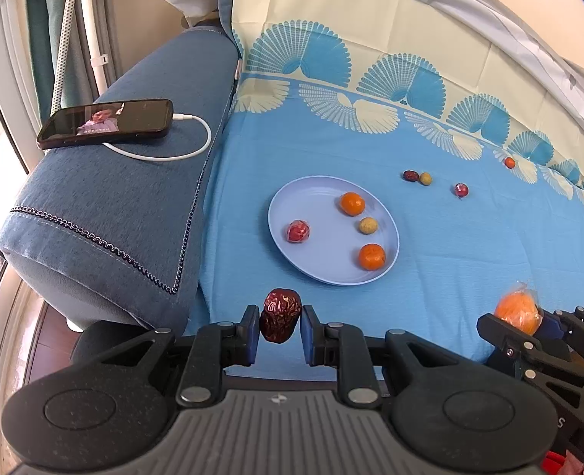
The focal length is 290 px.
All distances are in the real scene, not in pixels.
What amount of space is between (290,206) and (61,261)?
0.325 meters

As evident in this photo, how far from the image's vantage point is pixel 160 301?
24.2 cm

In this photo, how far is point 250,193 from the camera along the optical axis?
1.455 feet

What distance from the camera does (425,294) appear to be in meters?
0.388

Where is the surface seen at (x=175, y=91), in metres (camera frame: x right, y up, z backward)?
(-0.168, 0.215, -0.351)

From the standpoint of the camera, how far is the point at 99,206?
20.9 cm

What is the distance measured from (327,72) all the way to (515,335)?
708mm

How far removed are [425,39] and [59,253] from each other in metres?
0.865

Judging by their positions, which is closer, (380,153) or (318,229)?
(318,229)

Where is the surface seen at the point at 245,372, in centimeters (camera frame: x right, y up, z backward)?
(-5.2, -15.3, -29.6)

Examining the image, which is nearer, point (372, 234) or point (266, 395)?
point (266, 395)

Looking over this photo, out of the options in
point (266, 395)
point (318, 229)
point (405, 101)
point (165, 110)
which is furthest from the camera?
point (405, 101)

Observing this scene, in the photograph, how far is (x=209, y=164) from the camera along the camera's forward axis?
1.425ft

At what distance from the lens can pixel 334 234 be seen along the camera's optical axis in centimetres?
42.1

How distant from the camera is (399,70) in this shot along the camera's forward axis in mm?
632

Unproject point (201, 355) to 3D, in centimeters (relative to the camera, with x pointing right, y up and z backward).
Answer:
(-2.7, -3.5, -7.7)

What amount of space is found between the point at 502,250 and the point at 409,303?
296mm

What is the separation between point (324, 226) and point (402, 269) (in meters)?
0.137

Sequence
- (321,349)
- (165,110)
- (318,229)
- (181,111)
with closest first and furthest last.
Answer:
(321,349) → (165,110) → (181,111) → (318,229)

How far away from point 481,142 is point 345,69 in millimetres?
500

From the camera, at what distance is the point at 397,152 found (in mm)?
600

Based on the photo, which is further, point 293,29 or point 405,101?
point 405,101

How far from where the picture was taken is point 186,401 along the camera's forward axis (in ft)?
0.181
